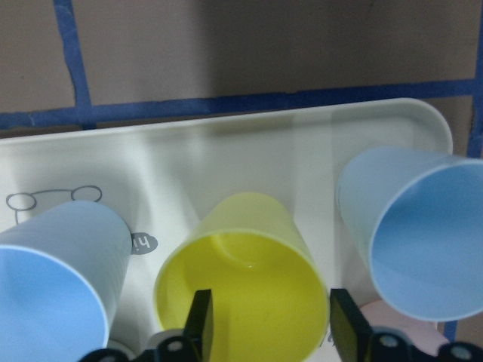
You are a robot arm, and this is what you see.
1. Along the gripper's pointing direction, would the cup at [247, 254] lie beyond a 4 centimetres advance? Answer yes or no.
yes
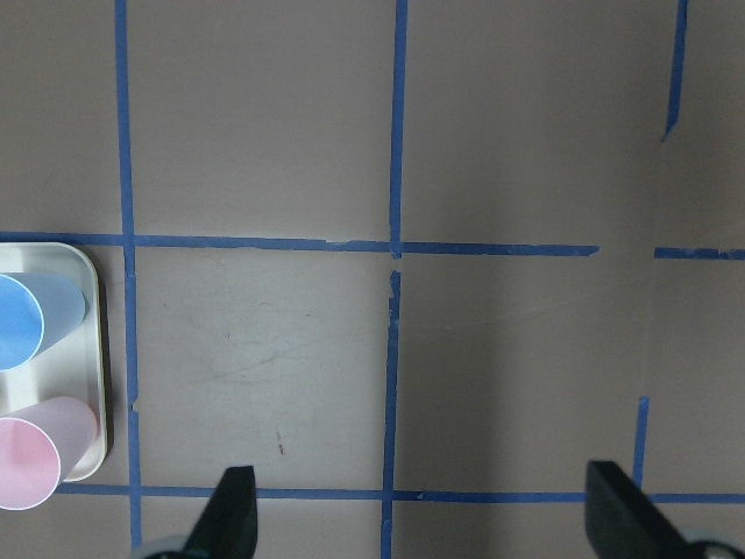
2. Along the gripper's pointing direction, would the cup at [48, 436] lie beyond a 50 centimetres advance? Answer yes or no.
no
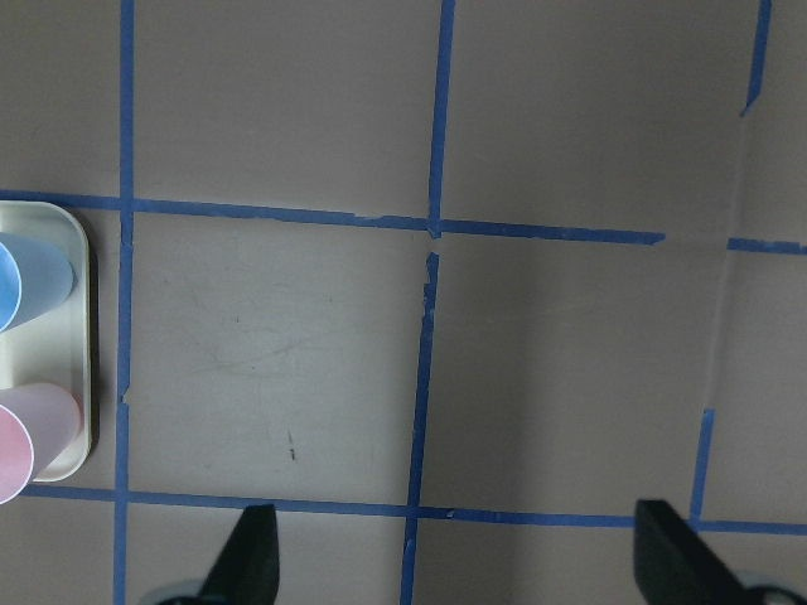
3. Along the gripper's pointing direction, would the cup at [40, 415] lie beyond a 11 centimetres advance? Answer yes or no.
yes
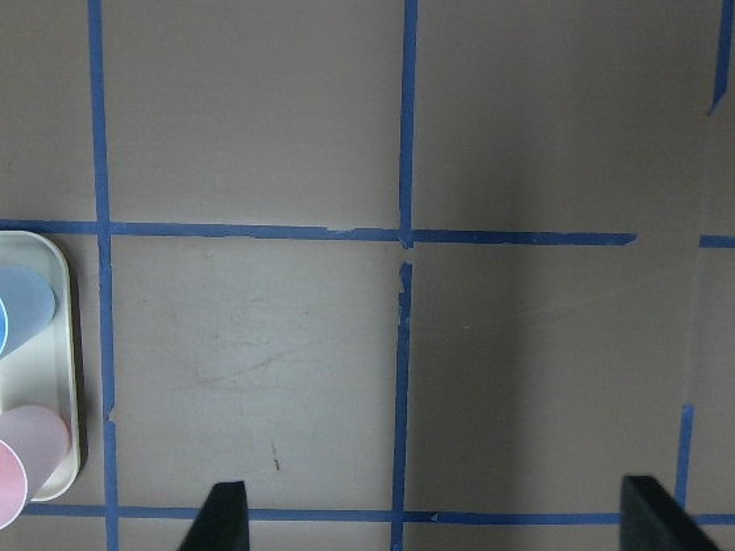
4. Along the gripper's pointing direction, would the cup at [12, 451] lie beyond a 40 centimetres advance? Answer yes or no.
no
